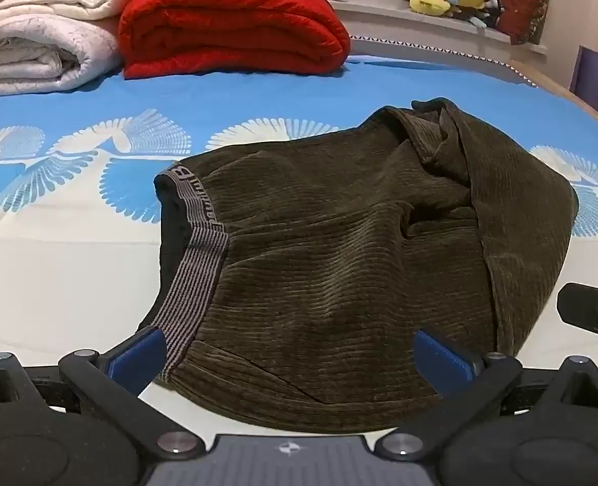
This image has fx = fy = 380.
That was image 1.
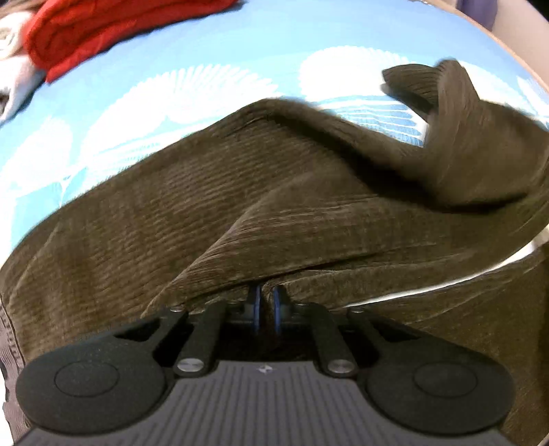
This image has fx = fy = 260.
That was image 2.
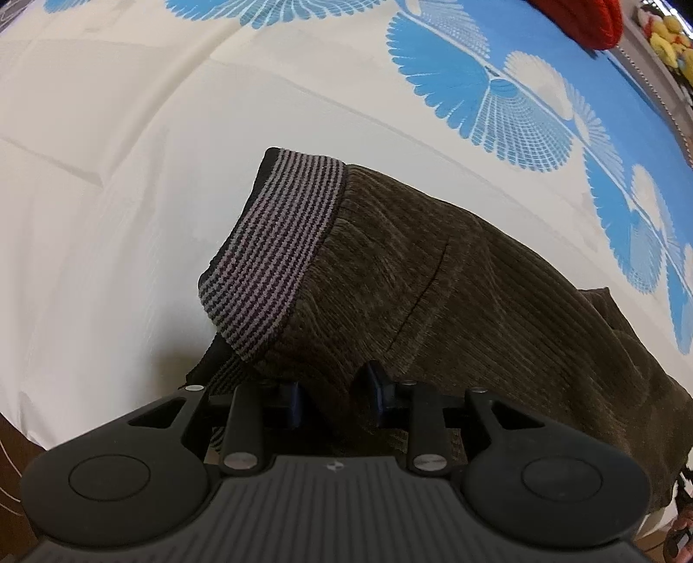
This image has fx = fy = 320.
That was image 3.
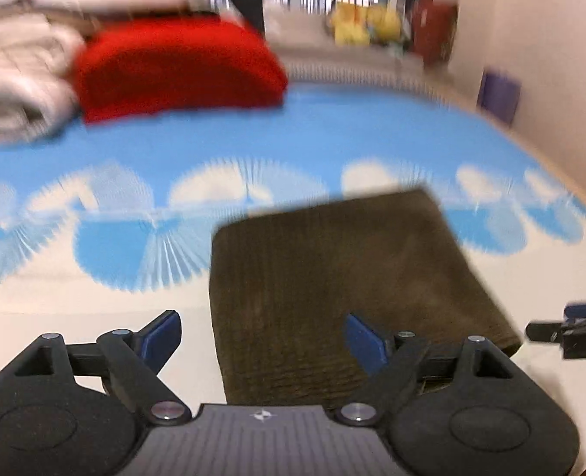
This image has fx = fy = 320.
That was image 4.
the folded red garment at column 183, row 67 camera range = 68.2 cm
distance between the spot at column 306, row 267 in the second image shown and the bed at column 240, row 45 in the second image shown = 38.3 cm
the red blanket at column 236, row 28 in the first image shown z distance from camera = 78.7 cm
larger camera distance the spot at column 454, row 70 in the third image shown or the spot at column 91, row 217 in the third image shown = the spot at column 454, row 70 in the third image shown
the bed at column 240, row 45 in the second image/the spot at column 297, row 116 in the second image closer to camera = the spot at column 297, row 116 in the second image
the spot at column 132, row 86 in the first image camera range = 80.0 cm
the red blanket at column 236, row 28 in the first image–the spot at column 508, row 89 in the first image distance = 86.6 cm
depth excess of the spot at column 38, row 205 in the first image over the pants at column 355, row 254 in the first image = 8.2 cm
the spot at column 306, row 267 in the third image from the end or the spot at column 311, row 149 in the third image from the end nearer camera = the spot at column 306, row 267 in the third image from the end
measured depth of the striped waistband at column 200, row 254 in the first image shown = 36.6 cm
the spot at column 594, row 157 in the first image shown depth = 72.1 cm
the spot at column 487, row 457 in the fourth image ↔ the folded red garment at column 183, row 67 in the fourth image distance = 84.6 cm
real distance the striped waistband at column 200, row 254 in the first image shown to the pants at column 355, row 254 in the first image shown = 14.9 cm
